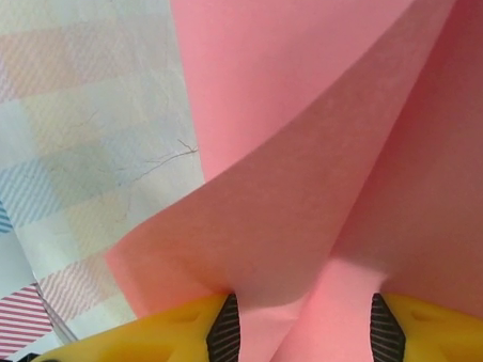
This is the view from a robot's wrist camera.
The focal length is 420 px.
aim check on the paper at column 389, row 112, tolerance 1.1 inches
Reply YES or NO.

NO

